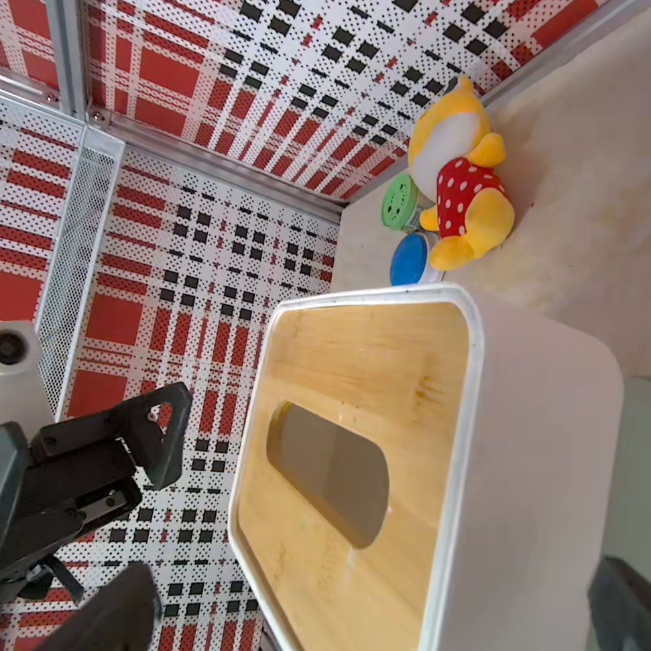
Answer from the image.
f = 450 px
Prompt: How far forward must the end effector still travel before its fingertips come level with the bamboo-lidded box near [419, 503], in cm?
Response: 2.5 centimetres.

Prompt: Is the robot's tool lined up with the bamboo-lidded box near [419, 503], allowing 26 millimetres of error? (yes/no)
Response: Yes.

